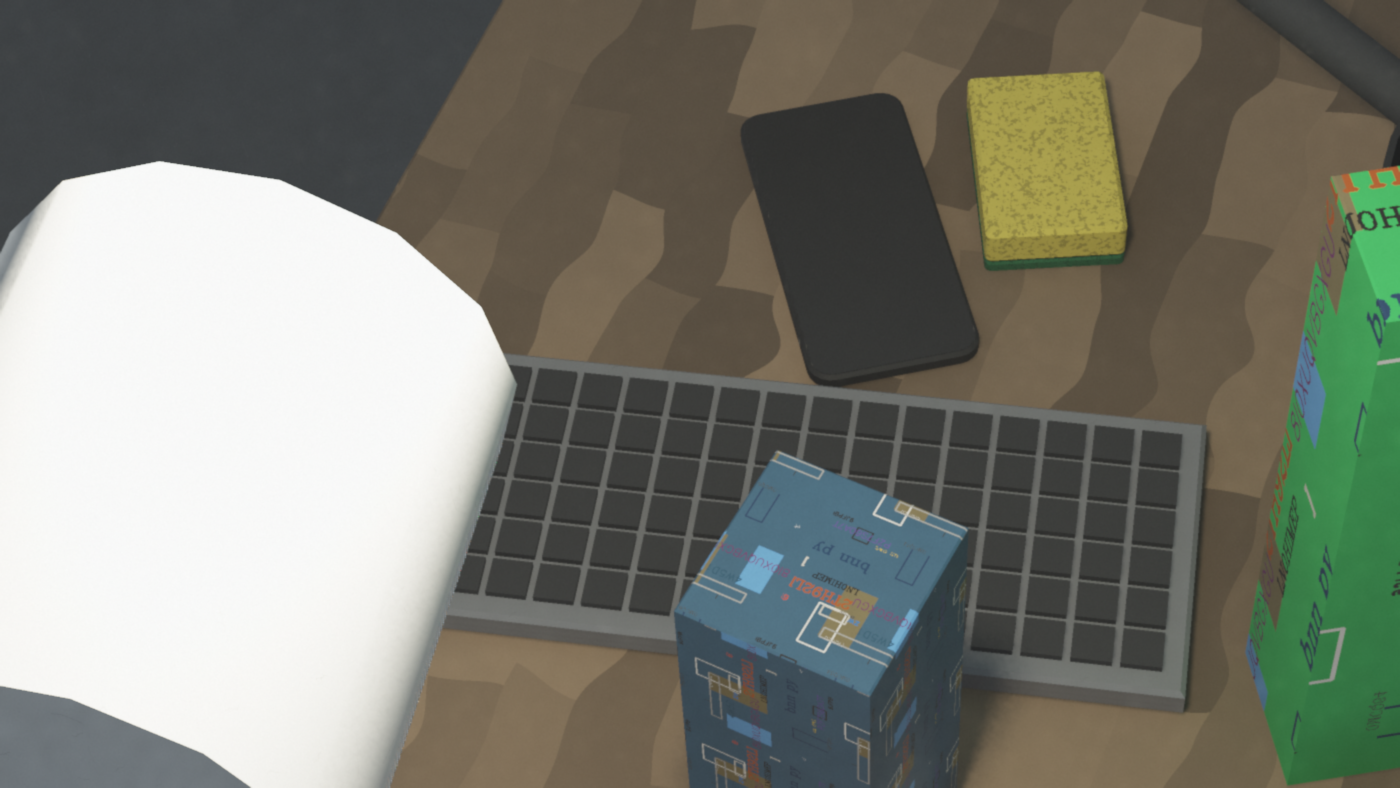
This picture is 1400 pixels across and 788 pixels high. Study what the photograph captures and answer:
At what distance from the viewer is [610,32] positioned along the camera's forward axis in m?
1.42

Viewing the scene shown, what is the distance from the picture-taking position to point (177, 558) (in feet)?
1.56

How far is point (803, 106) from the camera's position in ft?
4.51

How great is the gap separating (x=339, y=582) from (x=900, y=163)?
884 millimetres

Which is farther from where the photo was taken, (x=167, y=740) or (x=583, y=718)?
(x=583, y=718)

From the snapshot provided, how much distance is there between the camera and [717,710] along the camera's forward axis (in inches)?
41.18

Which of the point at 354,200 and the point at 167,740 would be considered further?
the point at 354,200

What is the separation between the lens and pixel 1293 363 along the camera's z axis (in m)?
1.29

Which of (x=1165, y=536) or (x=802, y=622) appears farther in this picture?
(x=1165, y=536)

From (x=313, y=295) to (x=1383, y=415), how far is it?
55.3cm

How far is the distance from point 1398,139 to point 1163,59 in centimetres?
17.9

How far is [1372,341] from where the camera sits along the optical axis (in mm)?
964

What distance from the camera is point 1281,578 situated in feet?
3.70

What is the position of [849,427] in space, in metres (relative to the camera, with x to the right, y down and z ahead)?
(0.060, 0.014, 1.261)

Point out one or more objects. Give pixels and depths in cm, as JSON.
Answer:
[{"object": "sponge", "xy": [1045, 171], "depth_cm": 132.6}]

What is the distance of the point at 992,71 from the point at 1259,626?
330 millimetres

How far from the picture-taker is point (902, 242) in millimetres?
1326

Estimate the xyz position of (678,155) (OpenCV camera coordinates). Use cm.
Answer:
(-0.9, -10.5, 137.2)
